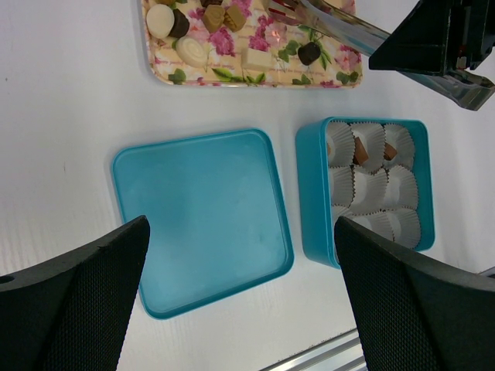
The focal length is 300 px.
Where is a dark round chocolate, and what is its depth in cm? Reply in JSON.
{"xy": [308, 53], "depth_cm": 39.7}
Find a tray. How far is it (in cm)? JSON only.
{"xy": [206, 191], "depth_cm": 35.2}
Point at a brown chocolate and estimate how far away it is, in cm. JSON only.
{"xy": [234, 21], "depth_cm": 35.3}
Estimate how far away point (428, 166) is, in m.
0.435
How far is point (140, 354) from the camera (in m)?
0.317
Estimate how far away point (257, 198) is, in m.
0.377
